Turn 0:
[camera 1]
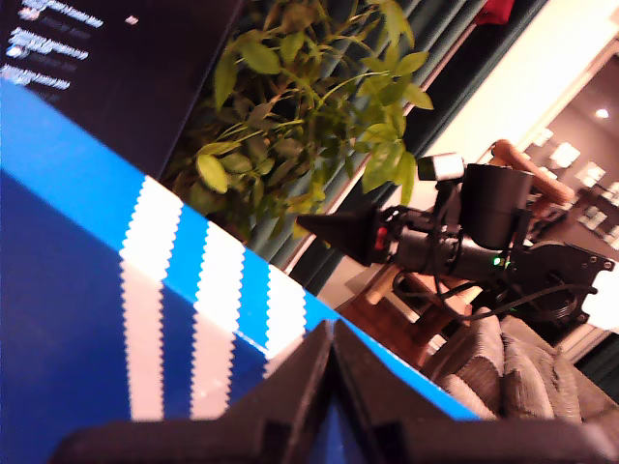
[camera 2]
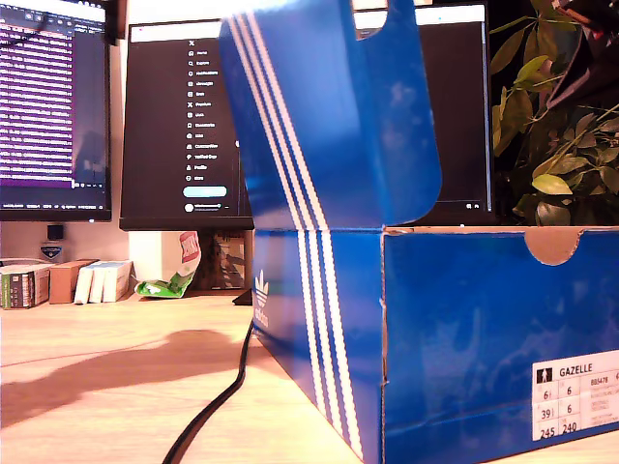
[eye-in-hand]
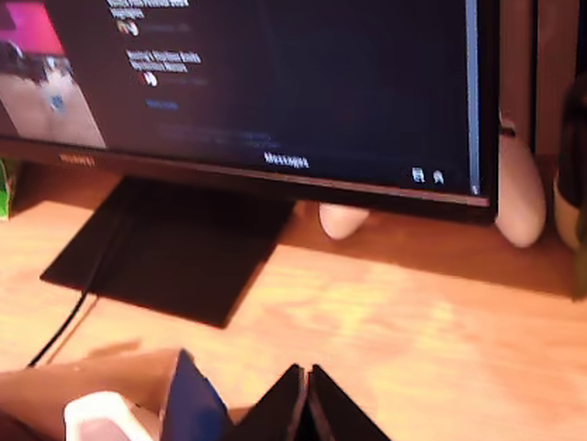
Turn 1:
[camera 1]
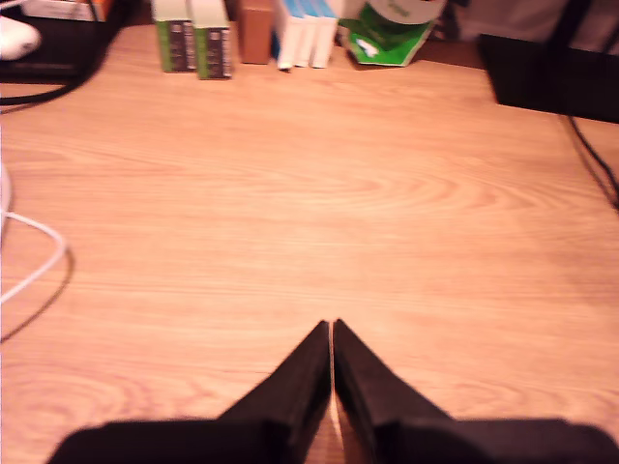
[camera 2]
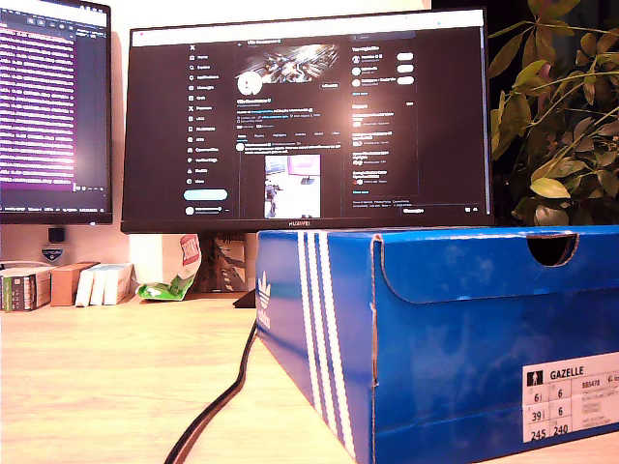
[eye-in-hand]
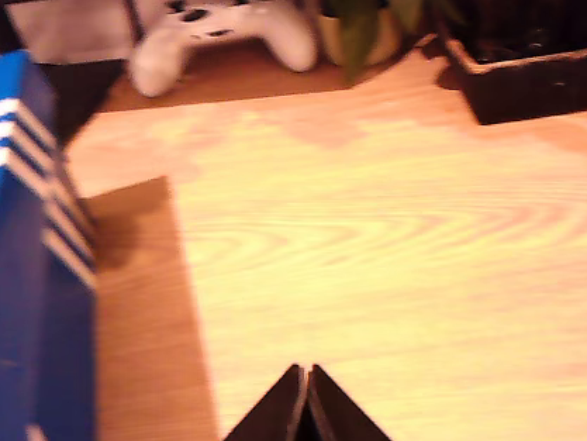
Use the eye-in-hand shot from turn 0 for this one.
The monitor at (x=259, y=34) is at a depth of 30.4 centimetres.
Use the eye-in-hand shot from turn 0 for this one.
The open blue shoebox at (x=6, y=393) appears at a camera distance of 33.0 centimetres.
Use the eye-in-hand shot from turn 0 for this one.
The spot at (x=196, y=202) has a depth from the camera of 55.5 centimetres.
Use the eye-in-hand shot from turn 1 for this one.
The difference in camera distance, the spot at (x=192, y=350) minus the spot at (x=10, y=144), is 4.6 centimetres.
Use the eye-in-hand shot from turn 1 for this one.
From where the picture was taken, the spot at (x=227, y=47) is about 61.6 centimetres away.
